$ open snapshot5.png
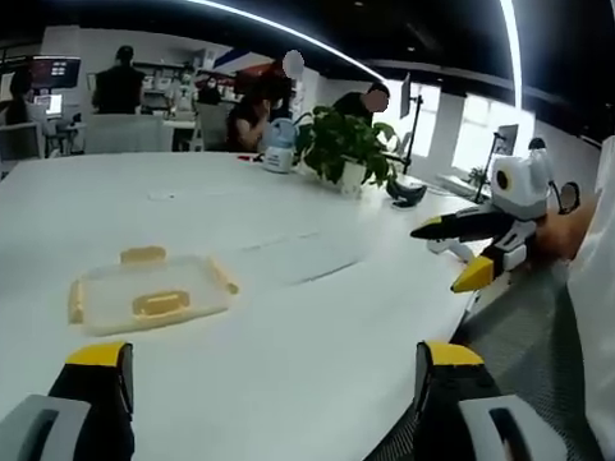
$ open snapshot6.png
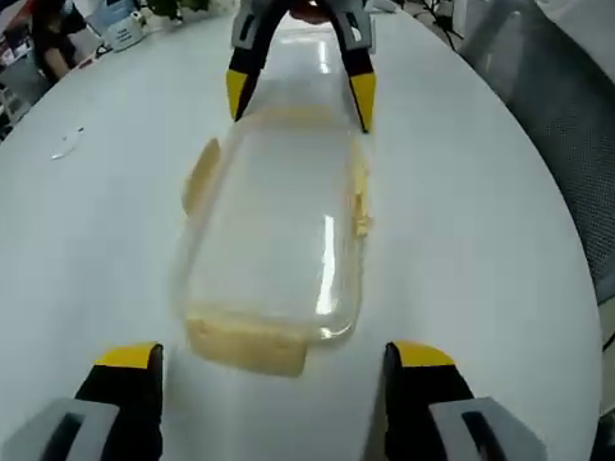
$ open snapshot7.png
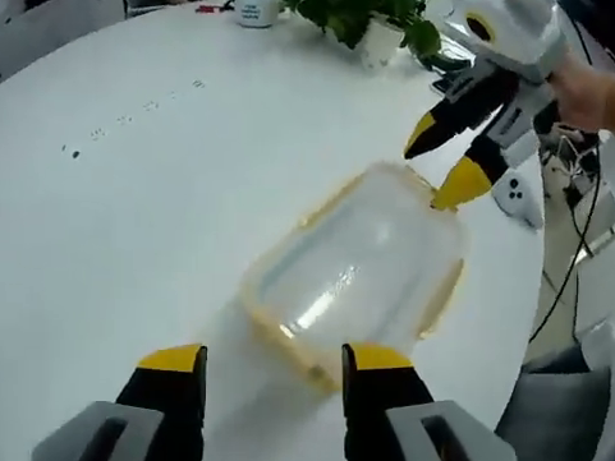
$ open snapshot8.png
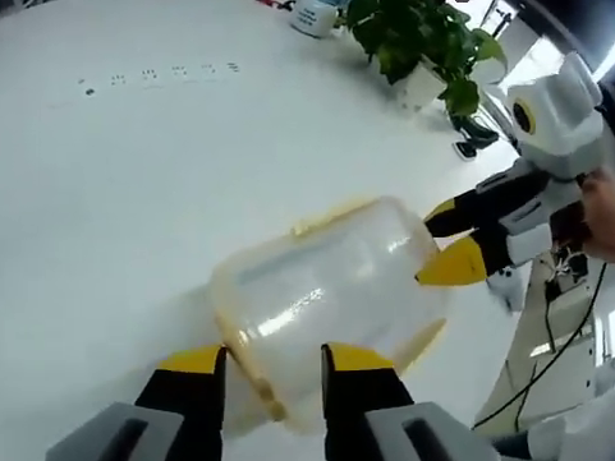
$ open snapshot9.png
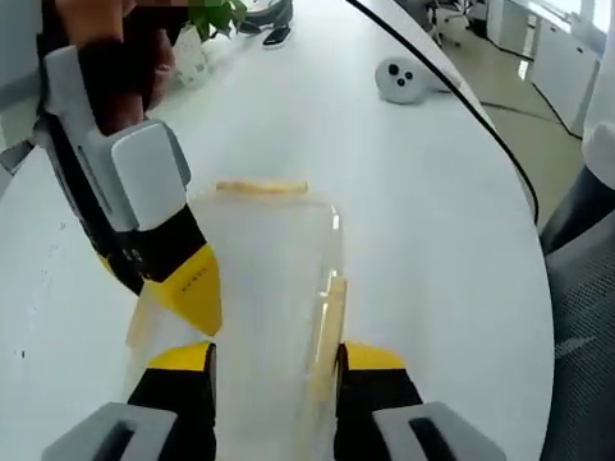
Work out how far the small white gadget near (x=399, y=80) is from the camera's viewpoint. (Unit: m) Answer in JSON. {"value_m": 0.300}
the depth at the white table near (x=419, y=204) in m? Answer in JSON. {"value_m": 0.236}
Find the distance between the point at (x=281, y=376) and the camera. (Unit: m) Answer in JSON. {"value_m": 0.174}
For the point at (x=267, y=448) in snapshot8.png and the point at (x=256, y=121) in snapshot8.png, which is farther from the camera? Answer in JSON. {"value": "point at (x=256, y=121) in snapshot8.png"}
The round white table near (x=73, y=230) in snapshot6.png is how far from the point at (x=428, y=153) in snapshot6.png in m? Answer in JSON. {"value_m": 0.316}
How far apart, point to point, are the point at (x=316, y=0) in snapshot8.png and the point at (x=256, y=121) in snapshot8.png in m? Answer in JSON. {"value_m": 0.468}
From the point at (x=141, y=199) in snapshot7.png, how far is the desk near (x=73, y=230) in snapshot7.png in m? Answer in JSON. {"value_m": 0.082}
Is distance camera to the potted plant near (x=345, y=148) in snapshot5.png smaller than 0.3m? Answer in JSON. {"value": false}
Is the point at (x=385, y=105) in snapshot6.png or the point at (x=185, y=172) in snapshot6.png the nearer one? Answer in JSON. {"value": "point at (x=185, y=172) in snapshot6.png"}
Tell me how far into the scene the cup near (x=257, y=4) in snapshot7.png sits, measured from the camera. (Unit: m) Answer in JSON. {"value_m": 0.470}
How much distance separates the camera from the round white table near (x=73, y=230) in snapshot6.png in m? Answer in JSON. {"value_m": 0.178}
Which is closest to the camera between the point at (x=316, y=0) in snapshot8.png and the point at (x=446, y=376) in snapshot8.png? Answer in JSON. {"value": "point at (x=446, y=376) in snapshot8.png"}
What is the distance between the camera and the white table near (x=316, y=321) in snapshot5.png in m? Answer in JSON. {"value_m": 0.306}
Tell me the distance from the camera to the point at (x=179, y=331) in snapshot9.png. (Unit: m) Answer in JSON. {"value_m": 0.196}
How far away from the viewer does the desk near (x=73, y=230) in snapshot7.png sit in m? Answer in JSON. {"value_m": 0.193}
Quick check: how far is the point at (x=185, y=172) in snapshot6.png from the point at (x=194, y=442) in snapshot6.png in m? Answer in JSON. {"value_m": 0.193}
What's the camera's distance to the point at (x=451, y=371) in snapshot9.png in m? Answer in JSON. {"value_m": 0.159}
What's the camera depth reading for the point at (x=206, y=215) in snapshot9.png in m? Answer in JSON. {"value_m": 0.257}
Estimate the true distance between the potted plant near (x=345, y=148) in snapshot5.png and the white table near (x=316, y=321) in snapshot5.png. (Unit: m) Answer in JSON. {"value_m": 0.656}
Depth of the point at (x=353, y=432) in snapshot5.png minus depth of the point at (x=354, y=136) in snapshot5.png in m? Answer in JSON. {"value_m": -0.669}
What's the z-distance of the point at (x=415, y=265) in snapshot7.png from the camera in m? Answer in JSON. {"value_m": 0.263}
